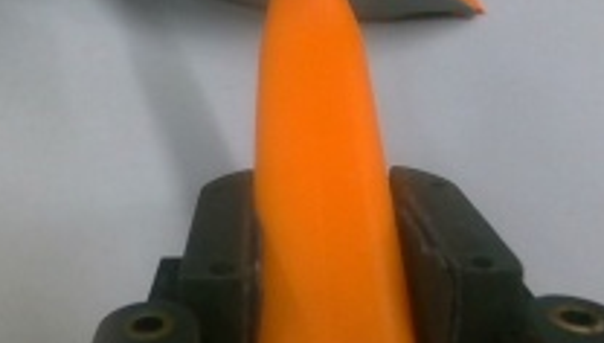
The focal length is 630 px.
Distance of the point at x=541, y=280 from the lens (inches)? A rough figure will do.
approx. 7 inches
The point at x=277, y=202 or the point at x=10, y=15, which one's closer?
the point at x=277, y=202
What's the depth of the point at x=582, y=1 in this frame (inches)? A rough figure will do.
approx. 11 inches
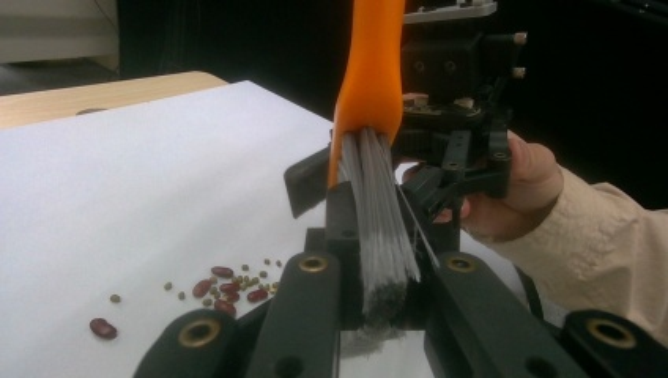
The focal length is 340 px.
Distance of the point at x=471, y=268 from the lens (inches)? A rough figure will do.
approx. 3 inches
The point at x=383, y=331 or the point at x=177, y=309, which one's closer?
the point at x=383, y=331
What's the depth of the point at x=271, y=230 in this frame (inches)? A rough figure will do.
approx. 12 inches
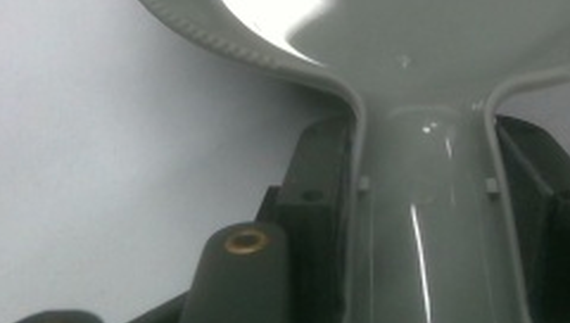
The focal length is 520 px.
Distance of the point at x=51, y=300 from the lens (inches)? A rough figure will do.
approx. 6 inches
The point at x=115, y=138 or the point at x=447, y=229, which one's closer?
the point at x=447, y=229
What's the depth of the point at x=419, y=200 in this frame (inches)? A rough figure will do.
approx. 4 inches
